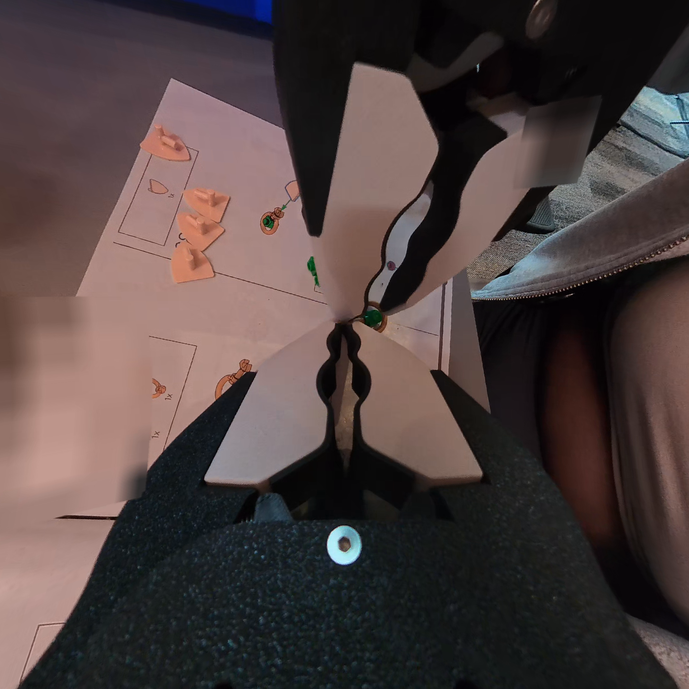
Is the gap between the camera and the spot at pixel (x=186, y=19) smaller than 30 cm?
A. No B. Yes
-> B.
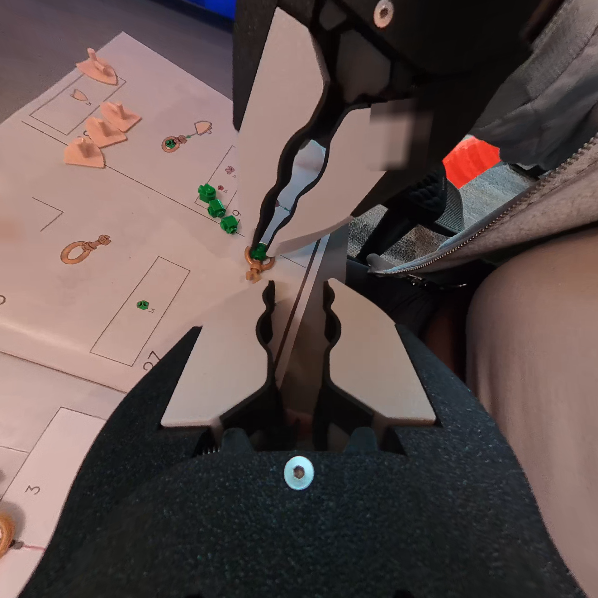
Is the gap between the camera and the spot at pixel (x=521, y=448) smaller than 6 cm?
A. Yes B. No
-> B.
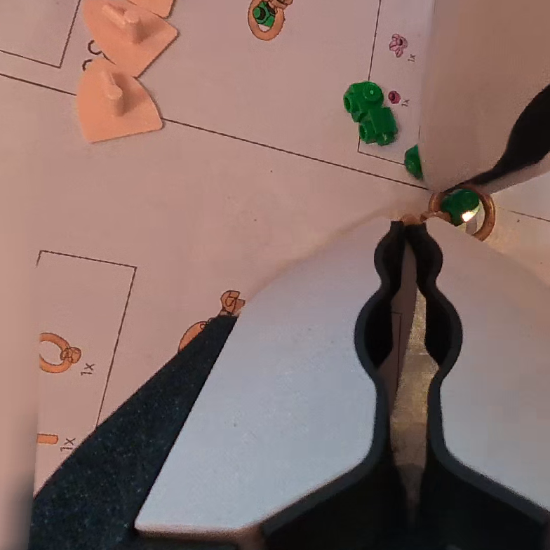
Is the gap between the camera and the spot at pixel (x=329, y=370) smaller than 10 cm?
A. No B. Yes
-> B.
